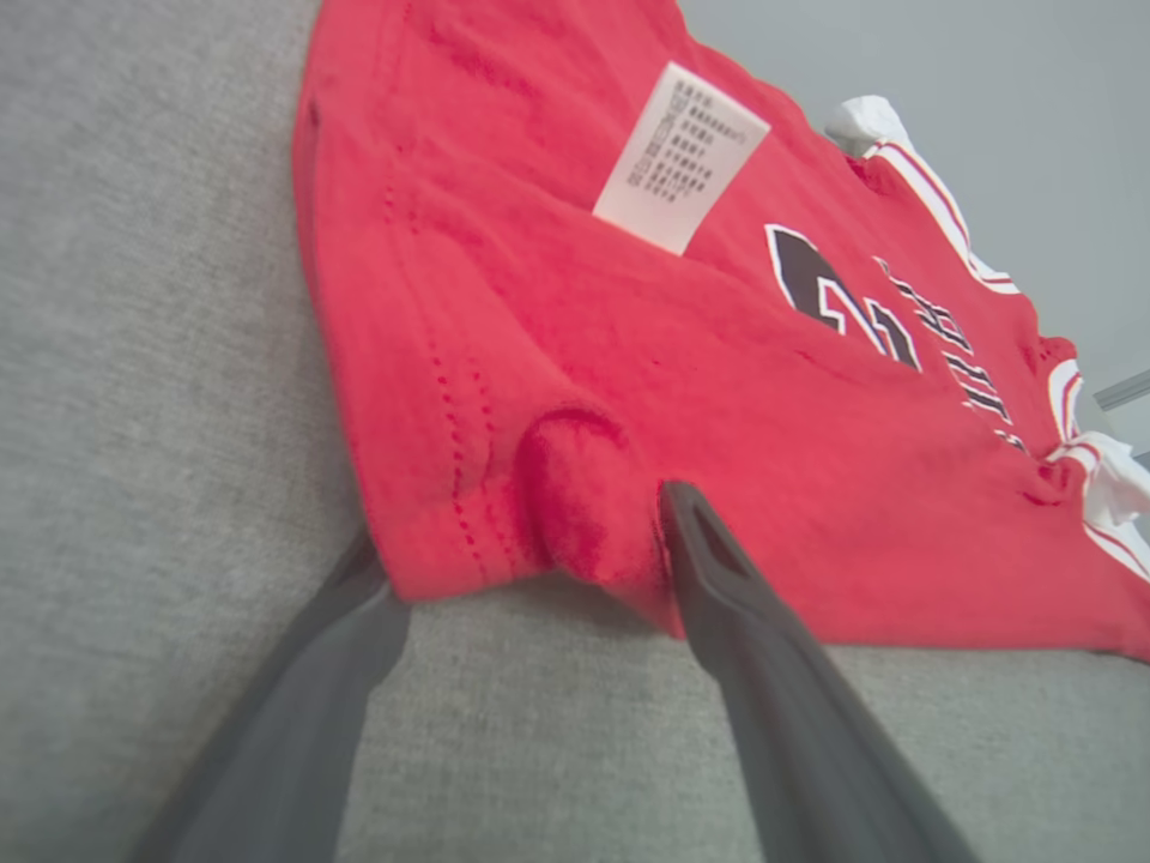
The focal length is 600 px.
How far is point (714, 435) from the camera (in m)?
0.124
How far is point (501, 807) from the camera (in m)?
0.087
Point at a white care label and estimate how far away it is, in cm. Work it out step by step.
Pixel: (678, 157)
Endpoints: (631, 232), (721, 93)
Size in the image = sqrt((721 - 631)^2 + (232 - 93)^2) = 166 px
Real size ≈ 3.0 cm
Depth = focal length * real size / size in the image = 600 * 3.0 / 166 = 10.8 cm
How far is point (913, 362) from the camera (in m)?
0.206
